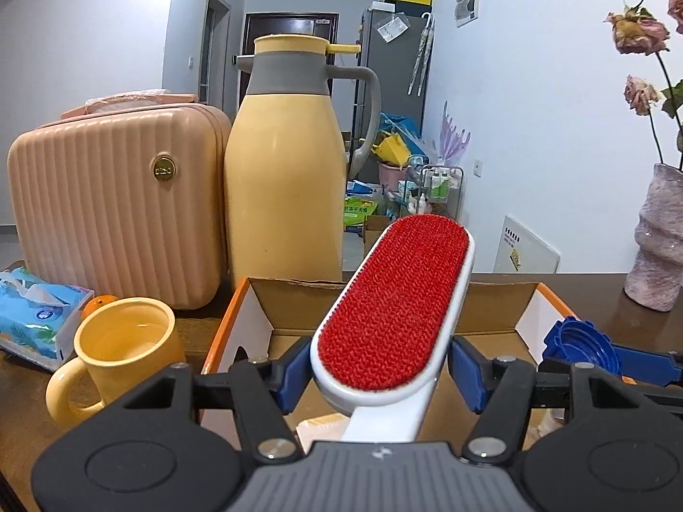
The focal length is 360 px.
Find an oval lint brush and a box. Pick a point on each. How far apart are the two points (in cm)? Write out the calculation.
Oval lint brush: at (378, 350), depth ~ 13.1 cm
Box: at (506, 319), depth ~ 40.5 cm
Gap in the image plane ~ 15.3 cm
Depth gap = 40.5 - 13.1 = 27.4 cm
Straight-line distance = sqrt(gap in the image plane**2 + depth gap**2) = sqrt(15.3**2 + 27.4**2) = 31.4 cm
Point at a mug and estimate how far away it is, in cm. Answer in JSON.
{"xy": [129, 339], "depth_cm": 26.6}
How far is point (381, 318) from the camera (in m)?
0.144
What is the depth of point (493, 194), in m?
1.629
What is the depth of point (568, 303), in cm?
49.7
